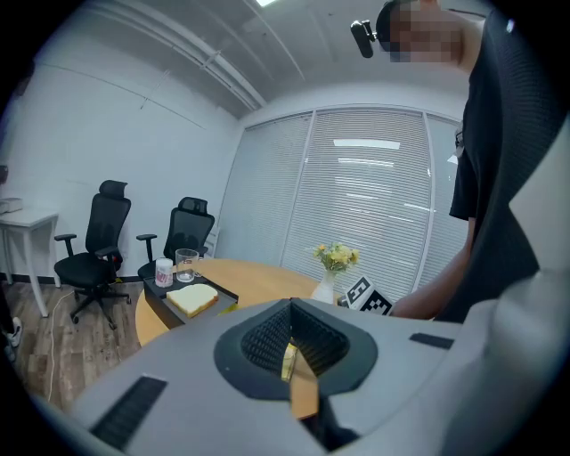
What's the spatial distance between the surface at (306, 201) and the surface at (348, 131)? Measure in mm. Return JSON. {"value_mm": 777}
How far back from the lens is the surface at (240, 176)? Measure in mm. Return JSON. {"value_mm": 1630}
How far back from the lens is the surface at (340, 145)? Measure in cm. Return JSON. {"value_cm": 103.7}
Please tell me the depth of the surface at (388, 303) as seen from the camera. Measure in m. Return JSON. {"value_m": 0.183}
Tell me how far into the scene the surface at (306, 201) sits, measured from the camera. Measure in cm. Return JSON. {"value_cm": 115.2}
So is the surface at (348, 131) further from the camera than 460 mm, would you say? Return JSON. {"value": true}
